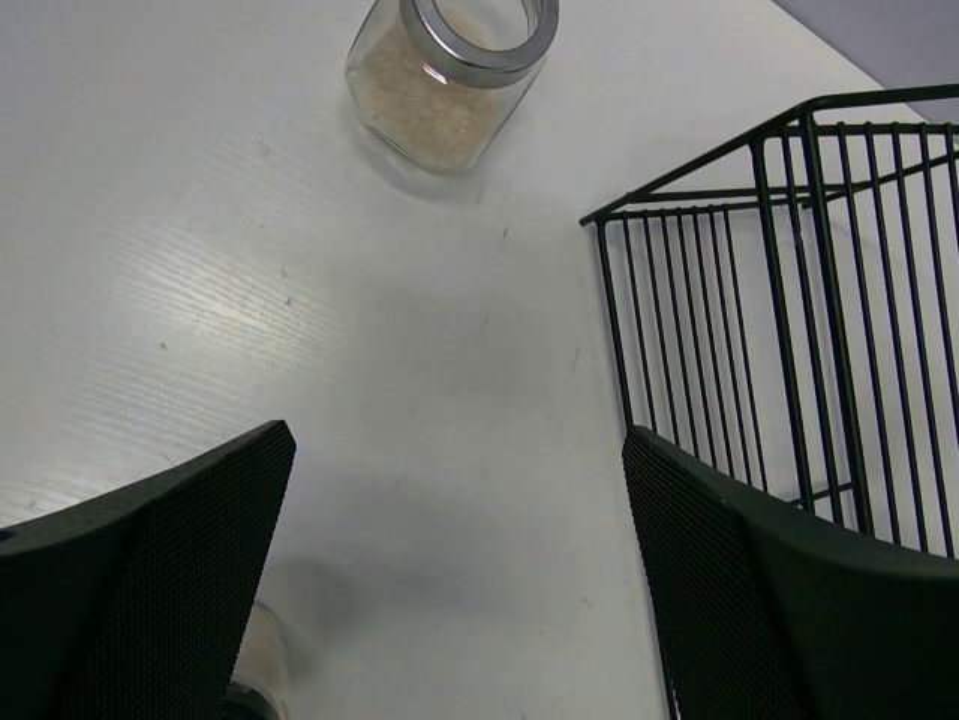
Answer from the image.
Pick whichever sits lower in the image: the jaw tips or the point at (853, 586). the point at (853, 586)
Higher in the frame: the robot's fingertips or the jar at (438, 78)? the jar at (438, 78)
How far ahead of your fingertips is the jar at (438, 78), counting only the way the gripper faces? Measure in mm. 174
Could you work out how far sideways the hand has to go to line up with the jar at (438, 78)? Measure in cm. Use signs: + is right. -1.3
